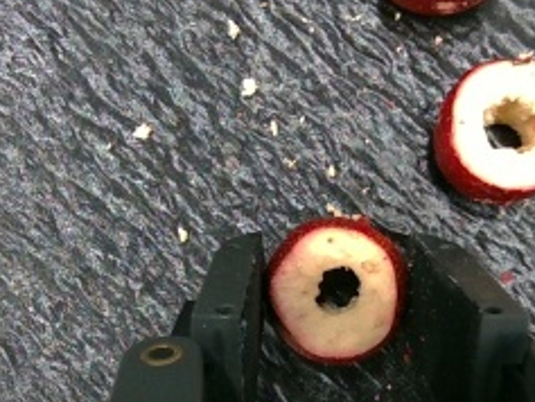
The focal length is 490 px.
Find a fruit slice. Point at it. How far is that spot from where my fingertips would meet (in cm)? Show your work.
Where the fingertips would meet: at (331, 265), depth ≈ 11.2 cm
Fruit slice: at (335, 269), depth ≈ 8.4 cm
Forward = object depth - fingertip depth = 8.4 - 11.2 = -2.8 cm
Right of the fingertips ≈ -0.2 cm
Down from the fingertips ≈ -0.1 cm
Straight-line distance = √(forward² + right² + down²) = √((-2.8)² + (-0.2)² + (-0.1)²) = 2.8 cm
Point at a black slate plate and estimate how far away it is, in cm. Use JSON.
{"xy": [95, 53], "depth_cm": 12.2}
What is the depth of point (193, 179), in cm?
12.1
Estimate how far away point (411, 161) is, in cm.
11.5
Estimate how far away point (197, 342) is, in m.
0.070
